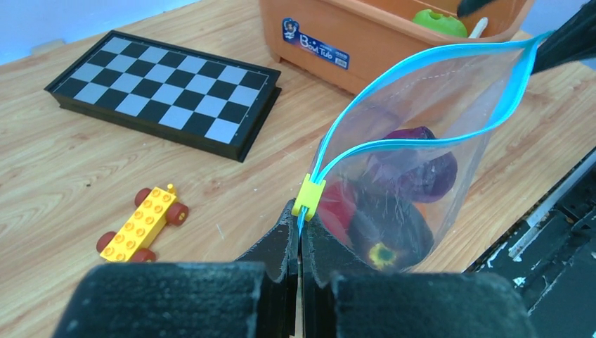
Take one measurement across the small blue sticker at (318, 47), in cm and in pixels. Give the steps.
True size ≈ 11.7 cm
Edge pixels: (282, 26), (348, 64)
Size in the image = sqrt((348 - 282)^2 + (64 - 26)^2) = 76 px
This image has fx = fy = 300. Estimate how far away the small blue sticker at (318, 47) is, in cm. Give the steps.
Distance = focal length * true size / size in the image = 300 * 11.7 / 76 = 46.2 cm
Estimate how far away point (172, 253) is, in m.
0.36
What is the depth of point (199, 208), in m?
0.39
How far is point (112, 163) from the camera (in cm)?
42.2
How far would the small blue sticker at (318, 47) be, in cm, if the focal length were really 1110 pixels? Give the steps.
Distance = focal length * true size / size in the image = 1110 * 11.7 / 76 = 170.9 cm
